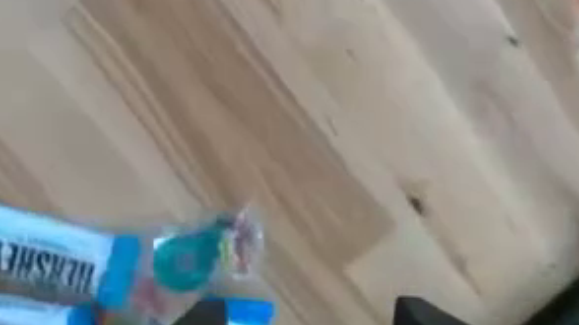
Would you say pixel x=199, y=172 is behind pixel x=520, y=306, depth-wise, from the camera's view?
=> Nope
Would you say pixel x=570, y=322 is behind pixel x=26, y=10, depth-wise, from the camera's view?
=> Yep
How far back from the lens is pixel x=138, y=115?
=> Around 28.0 cm
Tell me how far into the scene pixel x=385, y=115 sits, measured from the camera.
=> Around 30.5 cm
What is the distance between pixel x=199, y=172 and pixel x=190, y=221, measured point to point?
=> Around 2.3 cm
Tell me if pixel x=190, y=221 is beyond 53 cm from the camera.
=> Nope
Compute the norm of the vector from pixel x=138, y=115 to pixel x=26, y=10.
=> Around 6.2 cm
